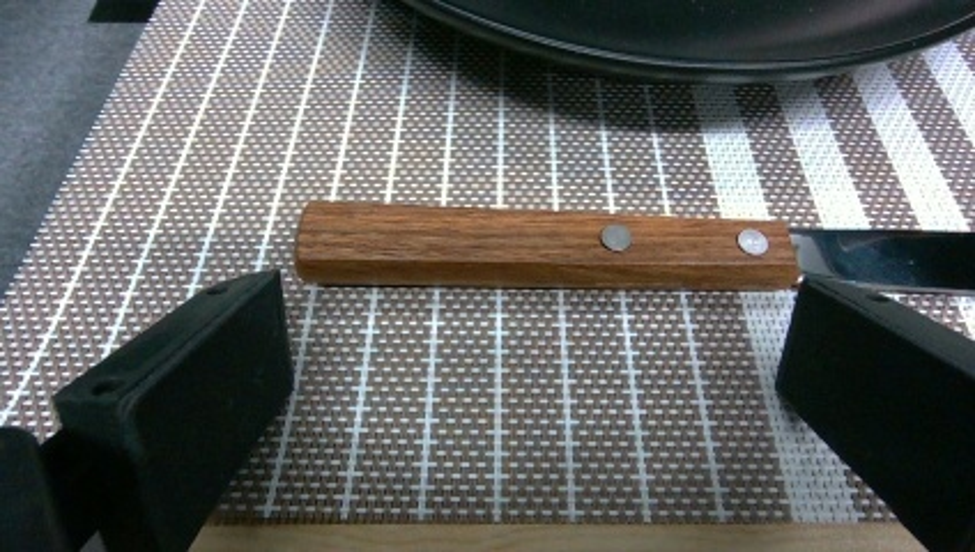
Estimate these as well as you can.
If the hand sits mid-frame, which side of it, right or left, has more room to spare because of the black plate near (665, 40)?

Left.

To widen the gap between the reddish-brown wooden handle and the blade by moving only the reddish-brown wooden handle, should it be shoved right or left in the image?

Left.

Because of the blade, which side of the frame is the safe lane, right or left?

Left.

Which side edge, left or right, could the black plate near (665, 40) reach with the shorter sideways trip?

Right.

